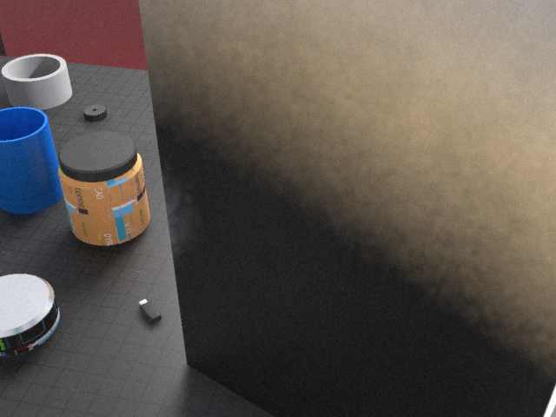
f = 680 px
Query: Has the jar located at (x=103, y=188) got more than 50 centimetres of space between it and the camera?
(1) Yes
(2) No
Result: (1)
Query: Based on this photo, what's the distance between the mug located at (x=20, y=159) and the jar located at (x=103, y=188)?
(1) 22 centimetres
(2) 13 centimetres
(3) 37 centimetres
Result: (2)
Query: How far would I have to move to get from the plug located at (x=149, y=311) to the gear located at (x=95, y=113) in a straight line?
(1) 26 centimetres
(2) 42 centimetres
(3) 16 centimetres
(4) 66 centimetres
Result: (2)
Query: Is the gear located at (x=95, y=113) nearer the camera than the point at (x=510, y=104), or is it the reverse?
(1) the point at (x=510, y=104)
(2) the gear located at (x=95, y=113)
Result: (1)
